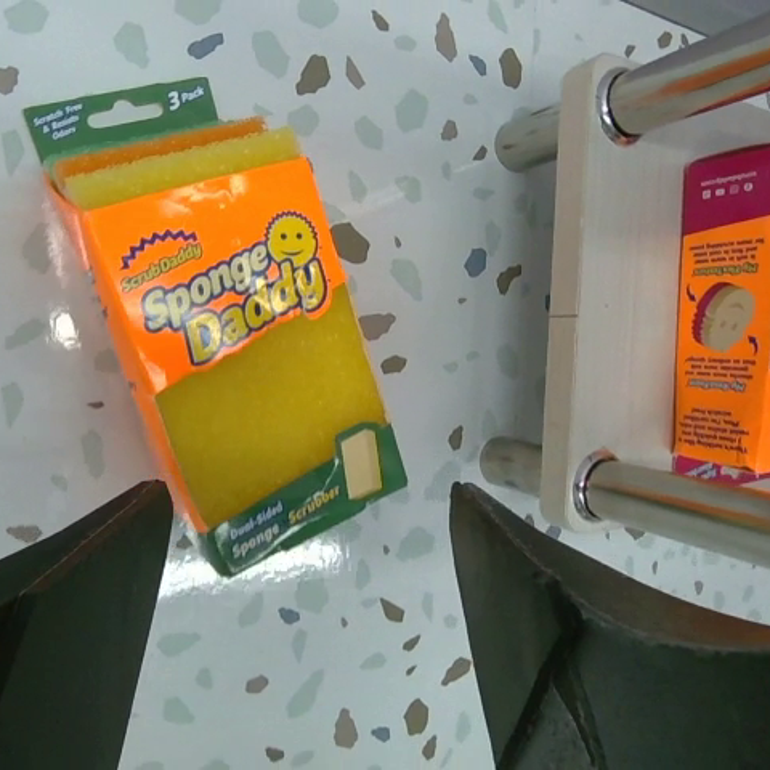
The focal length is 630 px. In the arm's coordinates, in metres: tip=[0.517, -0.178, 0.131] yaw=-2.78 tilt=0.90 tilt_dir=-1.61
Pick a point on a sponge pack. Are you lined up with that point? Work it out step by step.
Sponge pack: pixel (194, 215)
Spot straight below the gripper: (245, 465)
Error right in the image ≈ -0.016 m
Error up in the image ≈ 0.072 m
Image right, in the arm's axes = (cos(yaw), sin(yaw)) = (cos(-2.78), sin(-2.78)) = (-0.935, -0.354)
Image up, in the arm's axes = (-sin(yaw), cos(yaw)) = (0.354, -0.935)
Move = error right × image right + error up × image up = -0.016 × (-0.935, -0.354) + 0.072 × (0.354, -0.935) = (0.040, -0.062) m
Target = tip + move = (0.517, -0.178) + (0.040, -0.062) = (0.557, -0.240) m
Length of the move = √(0.040² + (-0.062)²) = 0.074 m
Lined up (within 0.02 m)? 0.074 ≥ 0.02, so no
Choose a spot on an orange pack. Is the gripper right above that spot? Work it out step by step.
Orange pack: pixel (761, 312)
Spot straight below the gripper: (245, 465)
Error right in the image ≈ 0.205 m
Error up in the image ≈ 0.052 m
Image right, in the arm's axes = (cos(yaw), sin(yaw)) = (cos(-2.78), sin(-2.78)) = (-0.935, -0.354)
Image up, in the arm's axes = (-sin(yaw), cos(yaw)) = (0.354, -0.935)
Move = error right × image right + error up × image up = 0.205 × (-0.935, -0.354) + 0.052 × (0.354, -0.935) = (-0.173, -0.121) m
Target = tip + move = (0.517, -0.178) + (-0.173, -0.121) = (0.344, -0.299) m
Length of the move = √((-0.173)² + (-0.121)²) = 0.211 m
Lined up (within 0.02 m)? 0.211 ≥ 0.02, so no
